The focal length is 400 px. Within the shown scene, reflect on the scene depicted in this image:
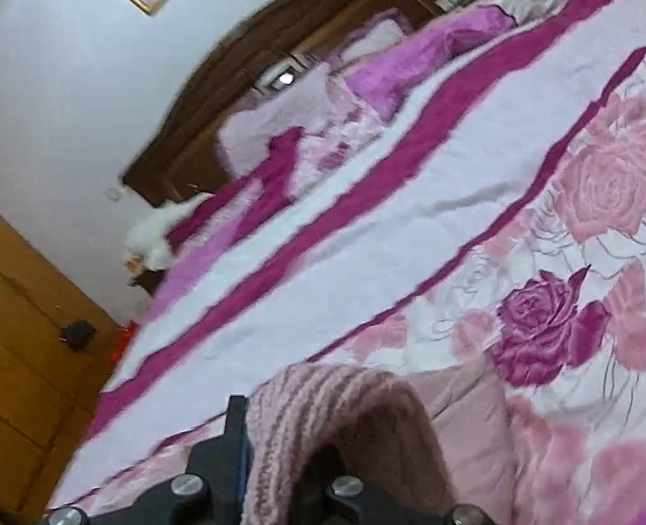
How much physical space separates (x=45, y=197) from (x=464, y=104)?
2.596 metres

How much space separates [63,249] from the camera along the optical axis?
230.0cm

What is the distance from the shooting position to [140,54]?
180.2 cm

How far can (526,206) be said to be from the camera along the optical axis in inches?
12.37

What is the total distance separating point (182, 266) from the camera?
4.723 ft

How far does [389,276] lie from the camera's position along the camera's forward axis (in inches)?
16.47

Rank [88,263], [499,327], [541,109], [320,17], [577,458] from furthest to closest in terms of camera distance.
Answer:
1. [88,263]
2. [320,17]
3. [541,109]
4. [499,327]
5. [577,458]

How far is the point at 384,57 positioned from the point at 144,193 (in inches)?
69.07

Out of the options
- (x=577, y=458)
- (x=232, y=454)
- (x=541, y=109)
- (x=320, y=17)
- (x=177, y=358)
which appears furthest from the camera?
(x=320, y=17)

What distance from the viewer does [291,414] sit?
0.093 meters

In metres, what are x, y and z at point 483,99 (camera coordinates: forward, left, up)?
(0.481, -0.227, 0.227)

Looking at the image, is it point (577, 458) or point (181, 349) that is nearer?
point (577, 458)

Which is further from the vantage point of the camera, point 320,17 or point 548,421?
point 320,17

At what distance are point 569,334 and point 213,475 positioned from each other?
0.742ft

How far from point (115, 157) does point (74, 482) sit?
196.5 centimetres

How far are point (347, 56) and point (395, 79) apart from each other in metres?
1.043

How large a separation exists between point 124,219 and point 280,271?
6.577 feet

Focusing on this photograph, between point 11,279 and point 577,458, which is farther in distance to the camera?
point 11,279

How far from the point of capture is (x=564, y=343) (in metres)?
0.211

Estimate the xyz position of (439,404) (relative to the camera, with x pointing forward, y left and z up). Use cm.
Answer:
(23.5, -7.8, -8.8)

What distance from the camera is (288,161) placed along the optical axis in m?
1.139

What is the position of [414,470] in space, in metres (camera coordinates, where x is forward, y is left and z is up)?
(0.111, -0.032, -0.065)

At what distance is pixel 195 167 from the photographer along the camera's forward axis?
2010 millimetres
